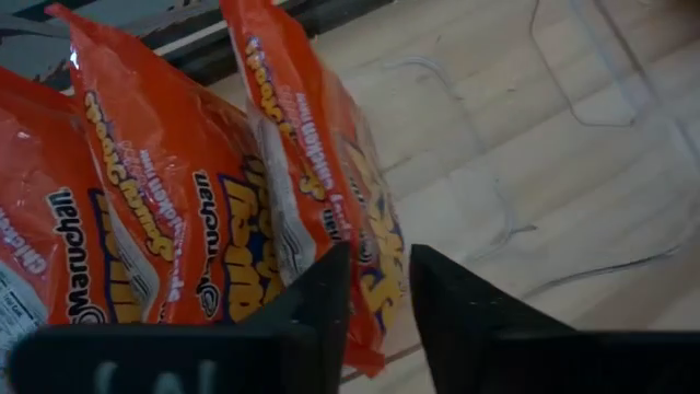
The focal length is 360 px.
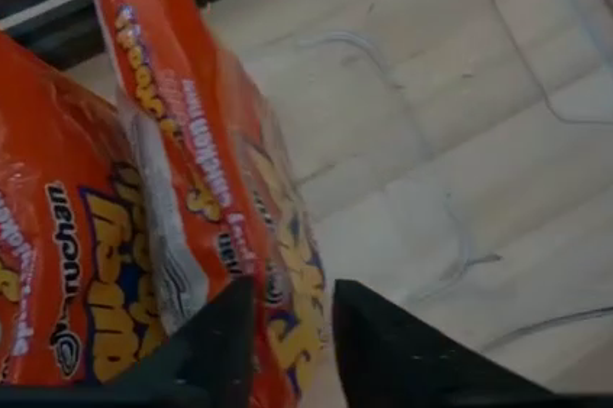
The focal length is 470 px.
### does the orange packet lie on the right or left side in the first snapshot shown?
Left

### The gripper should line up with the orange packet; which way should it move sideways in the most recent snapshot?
Left

